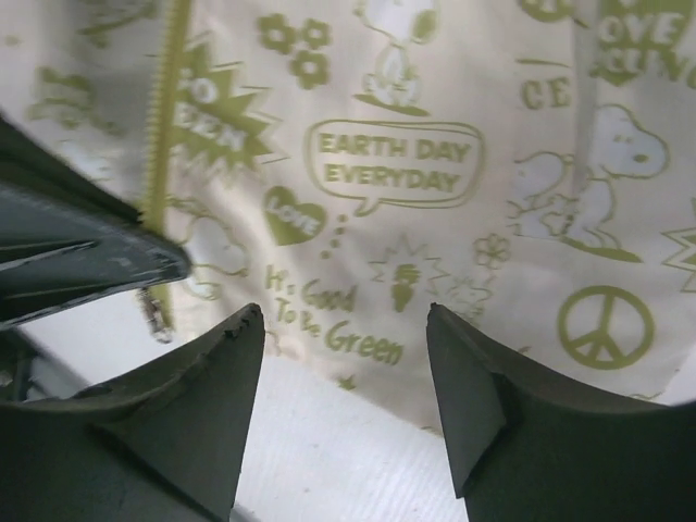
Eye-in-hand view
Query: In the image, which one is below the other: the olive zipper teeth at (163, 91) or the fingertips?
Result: The fingertips appear below the olive zipper teeth at (163, 91) in the image.
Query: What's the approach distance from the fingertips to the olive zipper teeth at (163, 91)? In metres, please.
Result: 0.124 metres ahead.
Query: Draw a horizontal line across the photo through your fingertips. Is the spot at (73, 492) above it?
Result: No.
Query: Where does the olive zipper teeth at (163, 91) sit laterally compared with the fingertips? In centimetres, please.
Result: About 9.4 centimetres left, I think.
